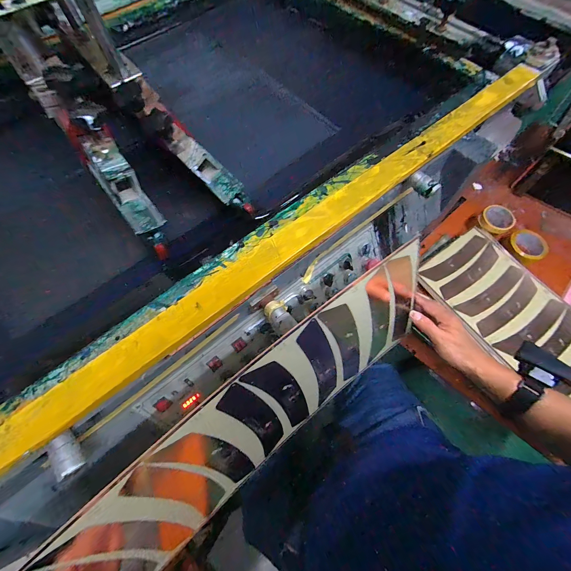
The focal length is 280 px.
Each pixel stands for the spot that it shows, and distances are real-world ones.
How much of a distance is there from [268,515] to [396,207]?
2.362ft

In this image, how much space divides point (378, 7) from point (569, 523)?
96.9 centimetres

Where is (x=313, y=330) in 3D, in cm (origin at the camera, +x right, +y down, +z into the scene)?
(3.8, 6.0, 36.5)

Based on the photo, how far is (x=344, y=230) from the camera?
0.585 m

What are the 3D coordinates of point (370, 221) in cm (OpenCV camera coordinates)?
(19.5, -14.6, 63.2)

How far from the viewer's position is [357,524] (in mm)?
509

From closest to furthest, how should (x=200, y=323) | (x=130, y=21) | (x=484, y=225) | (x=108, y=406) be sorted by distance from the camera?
(x=200, y=323), (x=108, y=406), (x=130, y=21), (x=484, y=225)

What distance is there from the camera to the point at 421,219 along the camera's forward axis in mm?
721

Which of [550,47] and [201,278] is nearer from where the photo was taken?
[201,278]

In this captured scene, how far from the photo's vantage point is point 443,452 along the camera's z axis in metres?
0.488

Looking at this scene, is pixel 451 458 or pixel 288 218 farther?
pixel 451 458

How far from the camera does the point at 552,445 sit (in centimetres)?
38.0

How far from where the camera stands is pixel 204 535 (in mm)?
738

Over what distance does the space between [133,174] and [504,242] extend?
0.939 meters

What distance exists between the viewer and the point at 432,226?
806 mm

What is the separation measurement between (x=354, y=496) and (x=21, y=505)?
22.81 inches

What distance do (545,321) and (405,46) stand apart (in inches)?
29.01

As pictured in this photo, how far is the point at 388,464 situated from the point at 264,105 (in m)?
0.866

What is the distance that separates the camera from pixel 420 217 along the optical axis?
71.7 centimetres

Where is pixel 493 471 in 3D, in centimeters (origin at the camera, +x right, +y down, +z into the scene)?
(33.0, 29.5, 43.8)

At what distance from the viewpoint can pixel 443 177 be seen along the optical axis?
2.243 ft

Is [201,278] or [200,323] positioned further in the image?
[201,278]

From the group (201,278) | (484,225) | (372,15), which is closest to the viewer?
(201,278)
